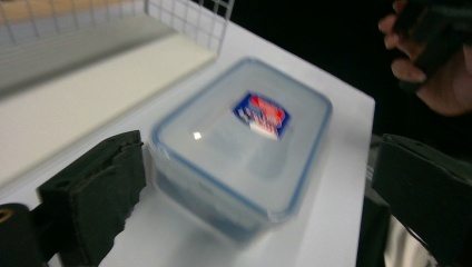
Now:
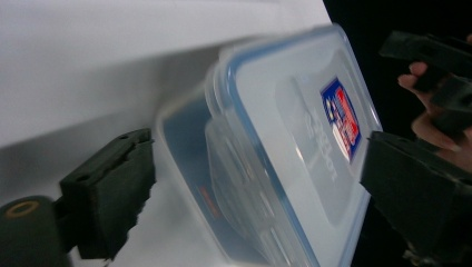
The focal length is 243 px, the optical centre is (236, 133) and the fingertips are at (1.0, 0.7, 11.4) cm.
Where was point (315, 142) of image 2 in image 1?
[236, 145]
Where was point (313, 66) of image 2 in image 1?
[223, 97]
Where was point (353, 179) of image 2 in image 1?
[286, 149]
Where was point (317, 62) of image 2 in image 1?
[228, 93]
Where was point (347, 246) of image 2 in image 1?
[300, 187]
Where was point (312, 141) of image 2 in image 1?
[233, 145]
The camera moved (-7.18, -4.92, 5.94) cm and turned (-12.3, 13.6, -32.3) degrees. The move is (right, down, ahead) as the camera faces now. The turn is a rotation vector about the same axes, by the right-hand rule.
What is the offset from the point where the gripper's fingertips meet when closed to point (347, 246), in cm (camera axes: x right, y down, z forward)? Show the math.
Same point in image 1: (300, 187)
Lens distortion: small
With the camera's turn undone = (300, 187) rotated by (12.3, -13.6, 32.3) degrees = (220, 145)
Parallax in x = 220 - 347 = -127 px
Pixels from centre = 220 - 236 = -16 px
Depth = (focal length * move right - pixels from centre * move ahead) / parallax = (243 * (-7.18) - (-16) * 5.94) / (-127) = (-1744.74 - (-95.04)) / (-127) = -1649.7 / (-127) = 13.0 cm
Right of the camera = (x - centre x) * depth / focal length = (347 - 236) * 13.0 / 243 = 5.9 cm
Down from the camera = (y - centre y) * depth / focal length = (246 - 133) * 13.0 / 243 = 6.0 cm
From the fingertips = (right, down, depth) - fingertips = (5.9, 6.0, 13.0) - (1.0, 0.7, 11.4) = (4.9, 5.3, 1.6) cm
Between the fingers? no
